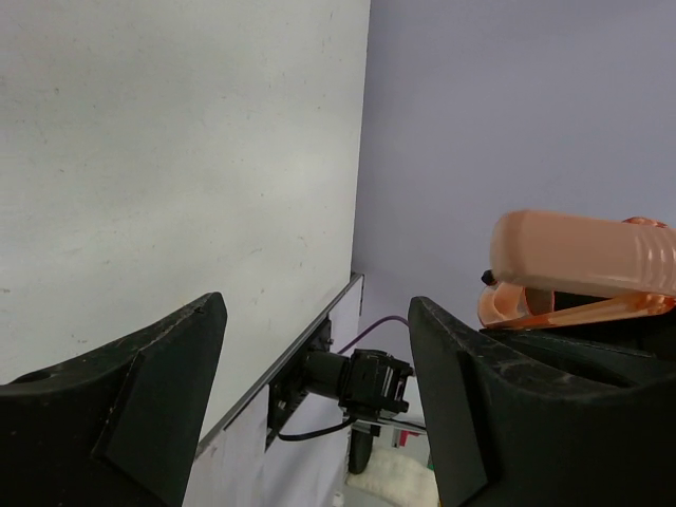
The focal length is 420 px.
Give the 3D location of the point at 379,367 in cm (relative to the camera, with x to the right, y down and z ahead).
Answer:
(6.4, 14.2, 53.8)

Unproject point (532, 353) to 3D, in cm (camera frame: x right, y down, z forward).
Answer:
(8.3, 3.9, 16.9)

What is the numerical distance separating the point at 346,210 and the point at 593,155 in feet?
1.292

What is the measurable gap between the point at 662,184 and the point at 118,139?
0.734 metres

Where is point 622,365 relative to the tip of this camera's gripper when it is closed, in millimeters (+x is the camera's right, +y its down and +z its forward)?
(128, 29, 22)

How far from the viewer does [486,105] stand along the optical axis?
2.196 ft

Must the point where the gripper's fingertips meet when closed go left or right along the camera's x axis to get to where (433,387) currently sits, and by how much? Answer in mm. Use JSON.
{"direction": "right", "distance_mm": 34}

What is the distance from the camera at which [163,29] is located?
10.10 inches

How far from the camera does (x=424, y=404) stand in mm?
125

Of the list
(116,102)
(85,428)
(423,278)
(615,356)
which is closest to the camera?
(85,428)

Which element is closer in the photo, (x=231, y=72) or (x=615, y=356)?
(x=615, y=356)

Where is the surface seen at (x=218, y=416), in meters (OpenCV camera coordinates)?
(-0.109, 0.155, 0.402)

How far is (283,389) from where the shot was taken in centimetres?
53.7

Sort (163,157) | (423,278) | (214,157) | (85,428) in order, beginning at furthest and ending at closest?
(423,278) → (214,157) → (163,157) → (85,428)

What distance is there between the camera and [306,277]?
1.856 feet

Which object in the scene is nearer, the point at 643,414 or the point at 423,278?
the point at 643,414

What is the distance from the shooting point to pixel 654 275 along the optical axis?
0.107m

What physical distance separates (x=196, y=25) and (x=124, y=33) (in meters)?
0.068

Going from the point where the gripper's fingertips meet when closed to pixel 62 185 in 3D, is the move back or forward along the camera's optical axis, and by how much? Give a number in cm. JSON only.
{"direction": "forward", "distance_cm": 6.3}

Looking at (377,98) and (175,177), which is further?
(377,98)

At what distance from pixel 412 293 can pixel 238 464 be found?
470 mm

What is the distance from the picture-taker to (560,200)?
26.55 inches

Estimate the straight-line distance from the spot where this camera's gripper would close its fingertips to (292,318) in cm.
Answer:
39.8

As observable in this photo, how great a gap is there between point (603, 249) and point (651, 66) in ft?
2.197

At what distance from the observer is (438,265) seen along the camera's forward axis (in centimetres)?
77.7

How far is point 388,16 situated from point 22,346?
69.4cm

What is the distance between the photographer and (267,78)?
383 mm
